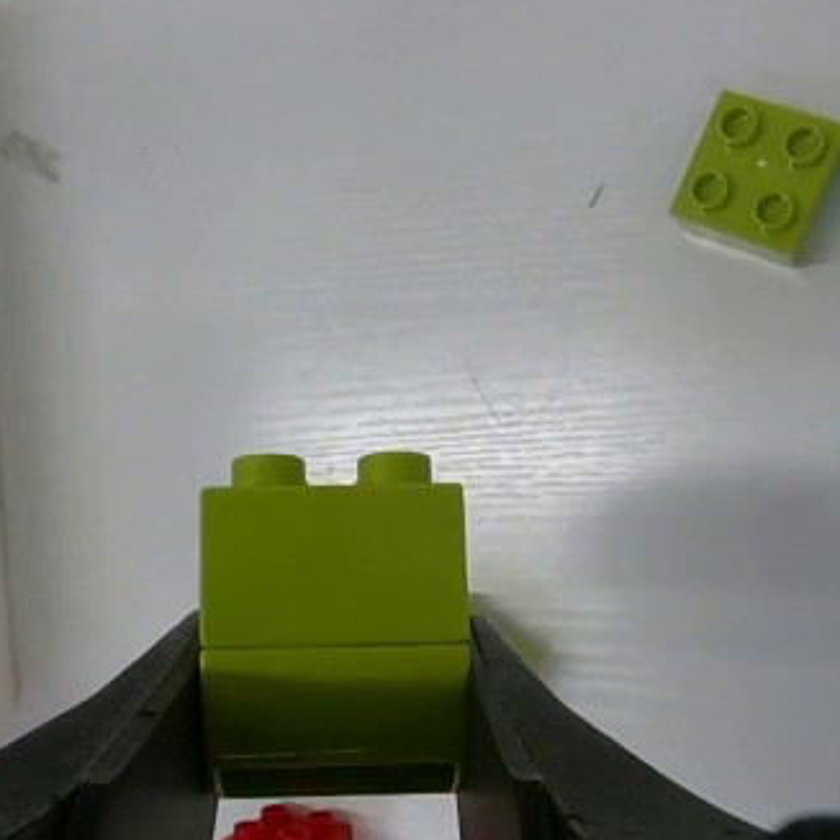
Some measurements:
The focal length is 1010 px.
**What's the grasp width for the yellow-green brick near [764, 163]?**
0.033 metres.

